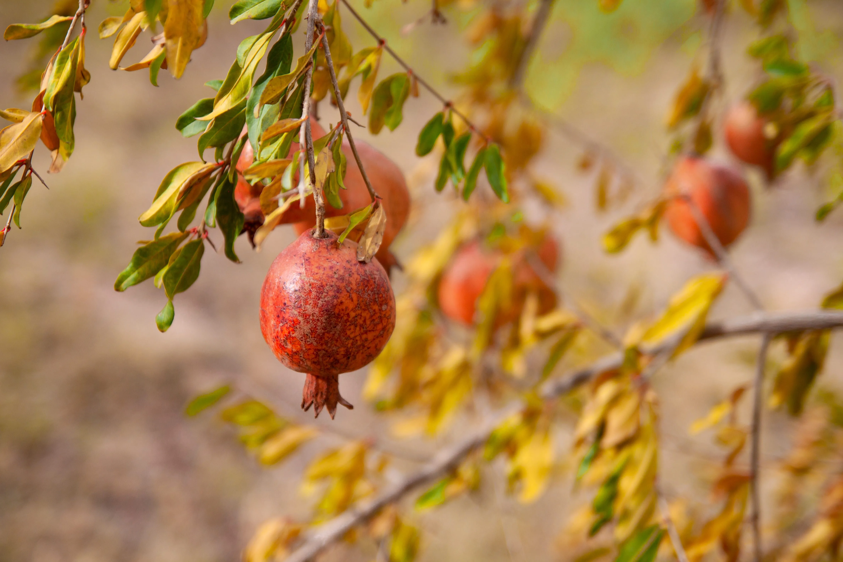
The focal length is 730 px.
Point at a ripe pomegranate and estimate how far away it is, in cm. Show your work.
Pixel: (324, 314)
Edges: (326, 232), (331, 417)
Apparent size = sqrt((331 - 326)^2 + (417 - 232)^2) = 185 px
True size ≈ 8.8 cm
Depth = focal length * true size / apparent size = 730 * 8.8 / 185 = 34.7 cm
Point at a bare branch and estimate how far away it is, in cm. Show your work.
Pixel: (346, 115)
Edges: (320, 18), (372, 202)
Apparent size = sqrt((372 - 320)^2 + (202 - 18)^2) = 191 px
True size ≈ 9.0 cm
Depth = focal length * true size / apparent size = 730 * 9.0 / 191 = 34.4 cm
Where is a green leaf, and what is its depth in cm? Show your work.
Pixel: (270, 72)
Edges: (255, 153), (286, 33)
Apparent size = sqrt((286 - 255)^2 + (153 - 33)^2) = 124 px
True size ≈ 6.4 cm
Depth = focal length * true size / apparent size = 730 * 6.4 / 124 = 37.7 cm
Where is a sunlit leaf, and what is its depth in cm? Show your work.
Pixel: (148, 260)
Edges: (114, 289), (182, 233)
Apparent size = sqrt((182 - 114)^2 + (289 - 233)^2) = 88 px
True size ≈ 4.8 cm
Depth = focal length * true size / apparent size = 730 * 4.8 / 88 = 39.8 cm
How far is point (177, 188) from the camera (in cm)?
38.5
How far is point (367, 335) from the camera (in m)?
0.351
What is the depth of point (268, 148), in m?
0.354
